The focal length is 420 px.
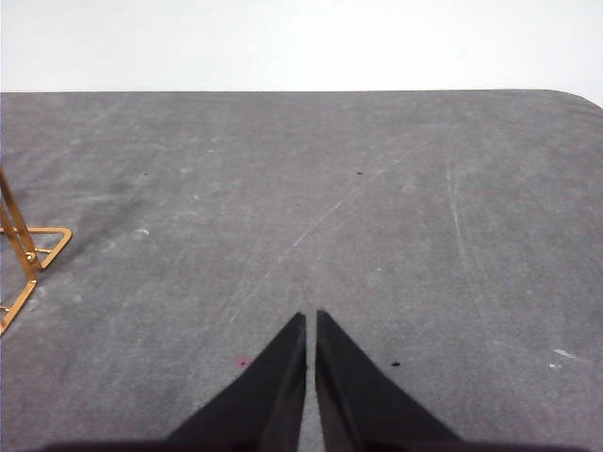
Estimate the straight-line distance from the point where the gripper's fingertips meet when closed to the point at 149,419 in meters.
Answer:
0.15

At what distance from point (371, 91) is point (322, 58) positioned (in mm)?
93

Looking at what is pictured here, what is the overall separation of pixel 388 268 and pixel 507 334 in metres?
0.09

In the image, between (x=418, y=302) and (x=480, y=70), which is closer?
(x=418, y=302)

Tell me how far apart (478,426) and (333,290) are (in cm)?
12.1

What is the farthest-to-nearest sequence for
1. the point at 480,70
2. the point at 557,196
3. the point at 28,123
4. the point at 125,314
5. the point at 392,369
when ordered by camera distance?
1. the point at 480,70
2. the point at 28,123
3. the point at 557,196
4. the point at 125,314
5. the point at 392,369

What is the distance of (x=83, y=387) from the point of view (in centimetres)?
23.6

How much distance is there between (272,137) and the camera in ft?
1.73

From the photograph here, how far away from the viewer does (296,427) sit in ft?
0.33

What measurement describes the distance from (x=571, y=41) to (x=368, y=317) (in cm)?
60.9

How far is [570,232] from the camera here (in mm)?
360

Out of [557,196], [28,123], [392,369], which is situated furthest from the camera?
[28,123]

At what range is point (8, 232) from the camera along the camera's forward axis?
28.1 cm

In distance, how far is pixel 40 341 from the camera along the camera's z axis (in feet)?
0.86

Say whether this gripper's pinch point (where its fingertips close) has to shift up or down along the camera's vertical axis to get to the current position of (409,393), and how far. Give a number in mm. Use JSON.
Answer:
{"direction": "down", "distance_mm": 63}

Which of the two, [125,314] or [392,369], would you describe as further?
[125,314]

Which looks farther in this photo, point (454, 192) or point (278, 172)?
point (278, 172)

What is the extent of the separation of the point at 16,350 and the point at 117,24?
0.53m

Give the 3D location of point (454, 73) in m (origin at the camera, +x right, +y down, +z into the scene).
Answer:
(0.227, -0.236, 0.667)

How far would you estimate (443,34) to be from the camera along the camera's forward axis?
0.64m

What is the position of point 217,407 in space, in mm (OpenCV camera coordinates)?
(-16, 32, 75)

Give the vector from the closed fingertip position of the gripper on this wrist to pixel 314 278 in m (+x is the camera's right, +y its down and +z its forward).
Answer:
(0.003, 0.010, 0.188)

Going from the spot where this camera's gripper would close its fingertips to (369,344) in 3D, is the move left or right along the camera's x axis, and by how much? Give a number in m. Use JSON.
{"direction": "right", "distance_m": 0.036}

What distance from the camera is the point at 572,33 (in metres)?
0.63

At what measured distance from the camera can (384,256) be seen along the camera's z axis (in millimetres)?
331

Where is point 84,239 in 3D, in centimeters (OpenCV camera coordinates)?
(-18.4, 1.2, 34.9)

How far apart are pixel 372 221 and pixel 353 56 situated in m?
0.38
